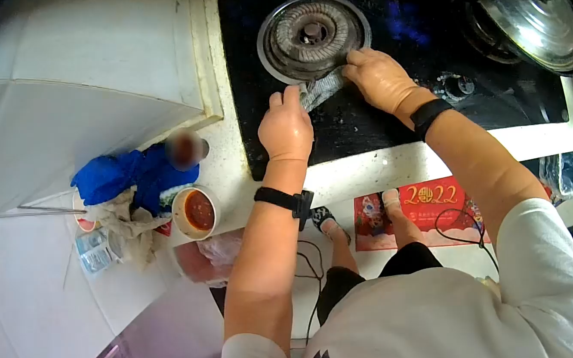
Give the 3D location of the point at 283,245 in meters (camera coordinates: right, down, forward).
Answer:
(-0.005, 0.089, 0.349)

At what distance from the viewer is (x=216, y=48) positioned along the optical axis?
0.504 meters

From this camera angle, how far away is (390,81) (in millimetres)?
362

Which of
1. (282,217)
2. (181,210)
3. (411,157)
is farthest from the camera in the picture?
(181,210)

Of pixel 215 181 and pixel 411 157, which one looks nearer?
pixel 411 157

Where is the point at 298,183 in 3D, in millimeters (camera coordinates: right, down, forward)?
(18, 6, 407)

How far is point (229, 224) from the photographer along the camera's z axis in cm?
52.3

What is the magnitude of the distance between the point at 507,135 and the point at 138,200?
800mm

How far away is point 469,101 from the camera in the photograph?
1.376ft

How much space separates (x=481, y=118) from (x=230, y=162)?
0.511 metres

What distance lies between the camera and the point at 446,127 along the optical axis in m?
0.294

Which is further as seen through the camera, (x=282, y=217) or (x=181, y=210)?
(x=181, y=210)

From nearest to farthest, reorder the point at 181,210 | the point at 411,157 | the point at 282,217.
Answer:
1. the point at 282,217
2. the point at 411,157
3. the point at 181,210

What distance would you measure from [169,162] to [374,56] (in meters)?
0.408

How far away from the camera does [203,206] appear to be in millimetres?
529

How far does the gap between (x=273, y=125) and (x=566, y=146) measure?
0.671 meters

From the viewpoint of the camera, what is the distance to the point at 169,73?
1.267ft

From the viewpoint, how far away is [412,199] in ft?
3.865

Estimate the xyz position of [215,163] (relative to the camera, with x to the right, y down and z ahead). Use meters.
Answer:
(-0.146, -0.035, 0.530)

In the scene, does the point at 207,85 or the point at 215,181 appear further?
the point at 215,181

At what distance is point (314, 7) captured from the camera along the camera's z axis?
430mm

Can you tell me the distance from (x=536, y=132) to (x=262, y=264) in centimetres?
61.5

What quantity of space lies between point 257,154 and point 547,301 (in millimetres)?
481
